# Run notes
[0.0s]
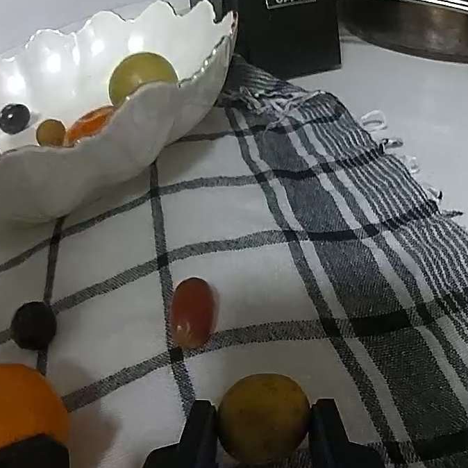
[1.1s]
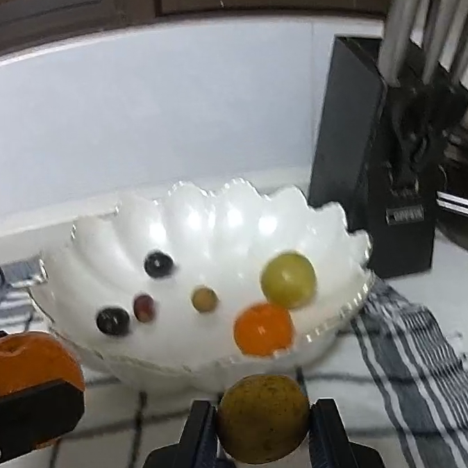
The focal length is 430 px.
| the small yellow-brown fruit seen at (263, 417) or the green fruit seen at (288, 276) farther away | green fruit |
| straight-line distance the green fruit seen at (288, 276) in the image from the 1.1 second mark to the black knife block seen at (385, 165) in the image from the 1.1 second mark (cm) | 13.6 |
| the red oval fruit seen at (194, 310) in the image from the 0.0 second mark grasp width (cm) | 1.9 |
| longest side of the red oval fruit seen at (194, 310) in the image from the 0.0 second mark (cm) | 2.8 |
